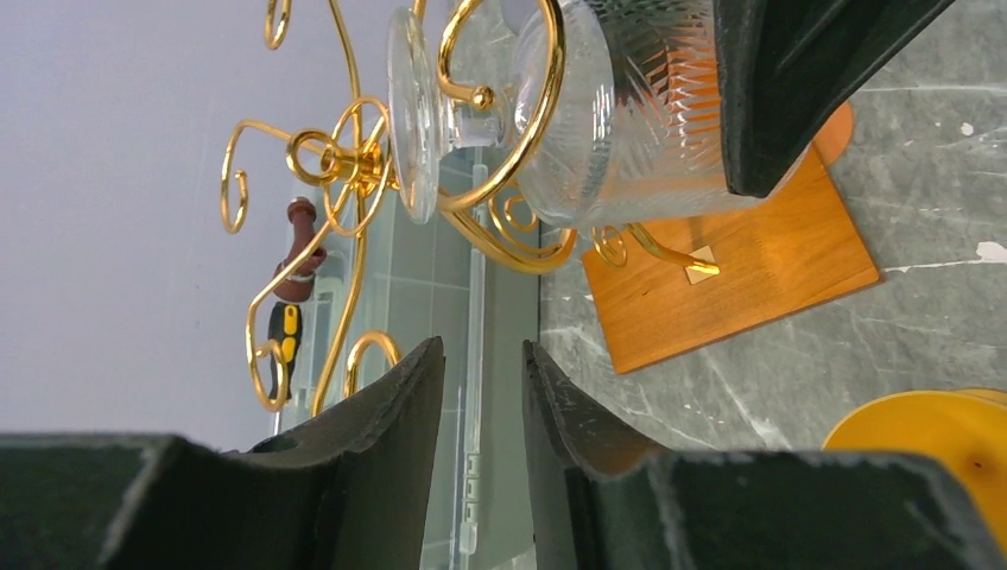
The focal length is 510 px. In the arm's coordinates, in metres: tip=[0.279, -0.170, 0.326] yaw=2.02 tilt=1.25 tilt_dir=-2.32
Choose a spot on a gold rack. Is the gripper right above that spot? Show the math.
Gold rack: at (358, 166)
Where the gripper would land: (827, 376)
Offset right in the picture ≈ -0.071 m
Offset up in the picture ≈ 0.078 m
Picture right, in the arm's axes = (cos(yaw), sin(yaw)) = (cos(2.02), sin(2.02)) = (-0.434, 0.901)
Picture up, in the arm's axes = (-sin(yaw), cos(yaw)) = (-0.901, -0.434)
Move = offset right · picture right + offset up · picture up = -0.071 · (-0.434, 0.901) + 0.078 · (-0.901, -0.434) = (-0.039, -0.098) m
Goal = tip + move = (0.279, -0.170) + (-0.039, -0.098) = (0.240, -0.268) m
Length of the move = √((-0.039)² + (-0.098)²) = 0.105 m
Lined up (within 0.02 m)? 0.105 ≥ 0.02, so no
